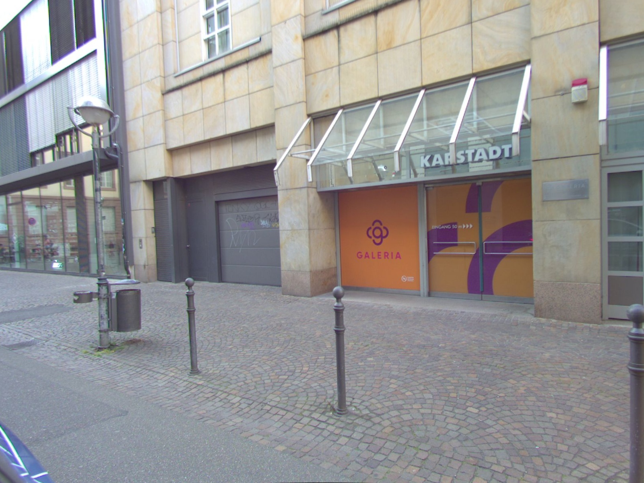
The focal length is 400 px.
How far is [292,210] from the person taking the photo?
8897 millimetres

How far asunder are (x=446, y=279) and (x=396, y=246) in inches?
48.8

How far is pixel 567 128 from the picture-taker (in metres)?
5.77

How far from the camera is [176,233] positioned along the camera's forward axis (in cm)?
1208

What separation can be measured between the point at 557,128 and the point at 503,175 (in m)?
1.45

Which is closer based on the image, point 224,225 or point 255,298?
point 255,298

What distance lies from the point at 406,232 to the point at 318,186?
2.13 meters

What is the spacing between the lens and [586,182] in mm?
5704

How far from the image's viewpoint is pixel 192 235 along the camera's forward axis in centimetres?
1212

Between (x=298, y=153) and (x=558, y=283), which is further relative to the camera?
(x=298, y=153)

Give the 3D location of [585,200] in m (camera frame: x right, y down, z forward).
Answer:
(3.76, -0.57, 5.69)

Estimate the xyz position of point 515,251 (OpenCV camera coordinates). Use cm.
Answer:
(351, 17, 725)

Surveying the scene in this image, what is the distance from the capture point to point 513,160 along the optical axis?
21.4 ft

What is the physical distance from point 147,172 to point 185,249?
254 centimetres

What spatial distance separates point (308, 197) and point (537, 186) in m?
4.36

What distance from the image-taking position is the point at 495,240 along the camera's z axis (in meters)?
7.44

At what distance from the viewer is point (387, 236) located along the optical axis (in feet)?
28.6

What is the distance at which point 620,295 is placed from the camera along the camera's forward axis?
19.0 ft

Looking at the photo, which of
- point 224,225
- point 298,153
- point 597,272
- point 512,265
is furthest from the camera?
point 224,225

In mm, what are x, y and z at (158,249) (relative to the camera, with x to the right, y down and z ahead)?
(-5107, 239, 12606)

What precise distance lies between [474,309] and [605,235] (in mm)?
2231

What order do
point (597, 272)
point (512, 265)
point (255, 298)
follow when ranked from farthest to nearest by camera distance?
point (255, 298), point (512, 265), point (597, 272)

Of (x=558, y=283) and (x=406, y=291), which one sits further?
(x=406, y=291)
